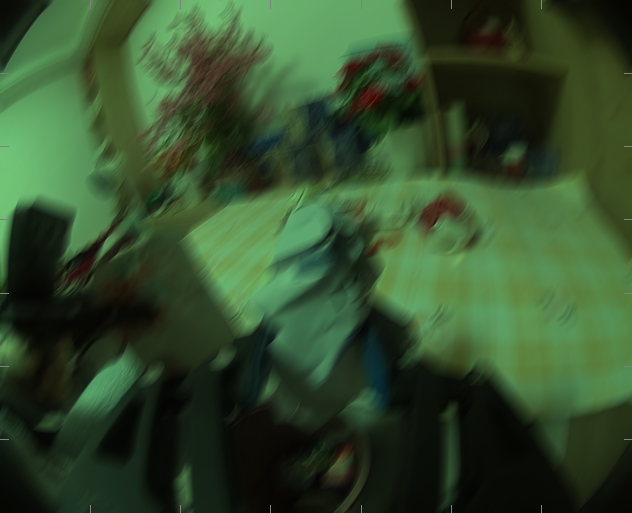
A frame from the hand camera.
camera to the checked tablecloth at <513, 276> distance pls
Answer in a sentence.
Along the camera's viewing axis, the checked tablecloth at <513, 276> is 25.2 centimeters out.
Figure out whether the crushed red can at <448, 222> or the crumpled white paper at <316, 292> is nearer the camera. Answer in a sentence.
Measured from the camera, the closer of the crumpled white paper at <316, 292> and the crushed red can at <448, 222> is the crumpled white paper.
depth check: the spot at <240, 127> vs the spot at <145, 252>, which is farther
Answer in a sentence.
Out of the spot at <240, 127> and the spot at <145, 252>, the one further from the camera is the spot at <240, 127>.
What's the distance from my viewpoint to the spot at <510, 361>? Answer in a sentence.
The distance between the lens and the spot at <510, 361> is 16.8 centimeters.
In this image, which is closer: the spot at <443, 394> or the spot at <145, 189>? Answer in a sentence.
Of the spot at <443, 394> and the spot at <145, 189>, the lower depth value goes to the spot at <443, 394>.
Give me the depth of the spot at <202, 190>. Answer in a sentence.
Looking through the camera, the spot at <202, 190> is about 131.7 centimeters away.
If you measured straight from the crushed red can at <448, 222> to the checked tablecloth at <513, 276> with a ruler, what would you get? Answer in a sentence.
The crushed red can at <448, 222> and the checked tablecloth at <513, 276> sit about 12.7 centimeters from each other.
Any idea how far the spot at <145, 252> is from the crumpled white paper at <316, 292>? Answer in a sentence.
As the crow flies, the spot at <145, 252> to the crumpled white paper at <316, 292> is 15.1 centimeters.
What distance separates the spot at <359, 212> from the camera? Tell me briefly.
The spot at <359, 212> is at a depth of 41.9 centimeters.
